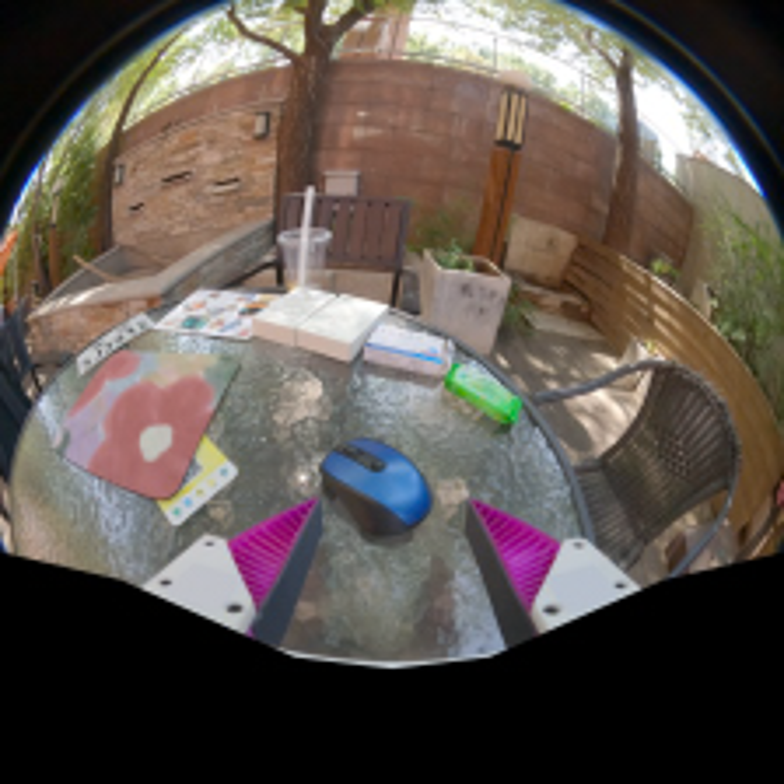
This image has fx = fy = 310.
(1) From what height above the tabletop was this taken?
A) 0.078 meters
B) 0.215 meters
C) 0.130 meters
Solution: B)
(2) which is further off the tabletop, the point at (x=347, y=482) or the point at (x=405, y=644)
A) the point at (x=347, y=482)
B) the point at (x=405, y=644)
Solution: A)
